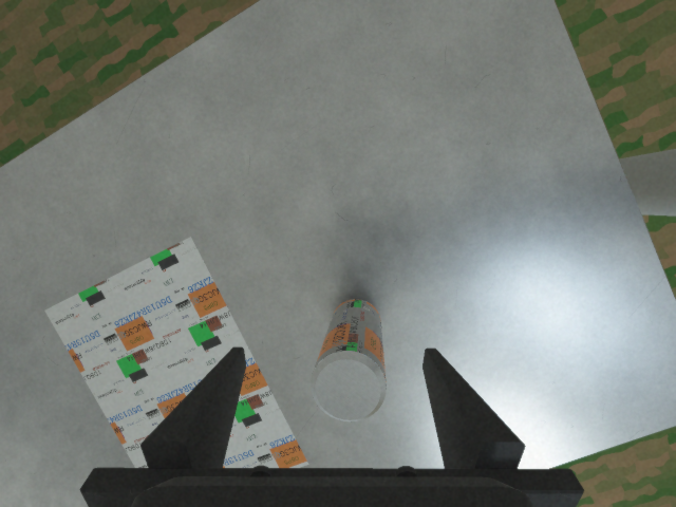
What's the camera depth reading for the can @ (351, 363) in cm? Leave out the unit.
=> 22.4
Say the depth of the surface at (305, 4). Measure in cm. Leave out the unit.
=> 31.7
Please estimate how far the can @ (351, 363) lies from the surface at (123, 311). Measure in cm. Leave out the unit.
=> 30.5
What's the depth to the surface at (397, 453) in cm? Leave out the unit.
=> 37.8
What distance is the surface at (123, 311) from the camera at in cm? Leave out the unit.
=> 38.5
